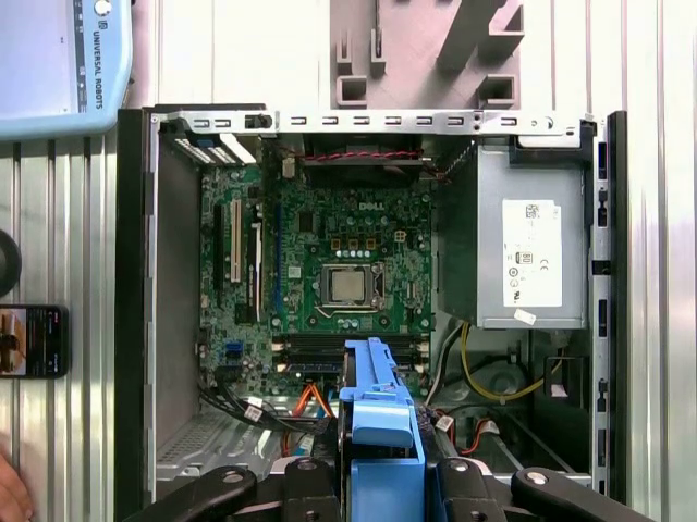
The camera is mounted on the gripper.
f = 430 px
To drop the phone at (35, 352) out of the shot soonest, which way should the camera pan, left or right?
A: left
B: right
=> B
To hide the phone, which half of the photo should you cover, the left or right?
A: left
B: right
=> A
